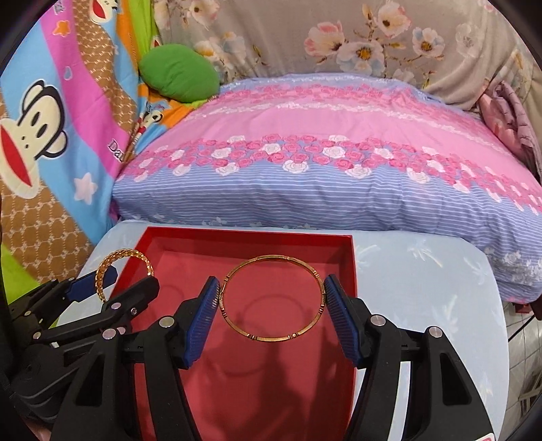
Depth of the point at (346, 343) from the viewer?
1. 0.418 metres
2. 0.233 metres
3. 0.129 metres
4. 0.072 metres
4. 0.072 metres
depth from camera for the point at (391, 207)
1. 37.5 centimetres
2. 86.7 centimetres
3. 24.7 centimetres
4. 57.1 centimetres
3. 24.7 centimetres
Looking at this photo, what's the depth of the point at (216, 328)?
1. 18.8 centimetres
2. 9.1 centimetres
1. 18.8 centimetres
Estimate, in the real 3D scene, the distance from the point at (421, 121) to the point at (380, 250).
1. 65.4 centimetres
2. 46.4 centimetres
2. 46.4 centimetres
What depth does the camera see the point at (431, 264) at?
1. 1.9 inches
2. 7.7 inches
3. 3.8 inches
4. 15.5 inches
2. 7.7 inches
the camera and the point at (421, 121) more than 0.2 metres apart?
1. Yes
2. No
1. Yes
